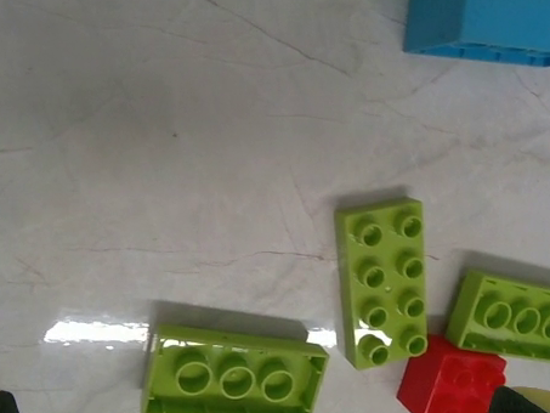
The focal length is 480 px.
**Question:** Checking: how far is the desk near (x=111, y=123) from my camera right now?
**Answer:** Estimated at 151 millimetres.

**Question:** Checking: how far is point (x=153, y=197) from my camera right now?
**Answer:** Estimated at 159 millimetres.

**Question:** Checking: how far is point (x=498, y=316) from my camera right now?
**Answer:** Estimated at 202 millimetres.

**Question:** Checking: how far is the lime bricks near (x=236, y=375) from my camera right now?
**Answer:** Estimated at 171 millimetres.

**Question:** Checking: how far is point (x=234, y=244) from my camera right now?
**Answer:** Estimated at 170 millimetres.

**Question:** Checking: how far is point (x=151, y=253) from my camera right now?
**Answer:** Estimated at 162 millimetres.

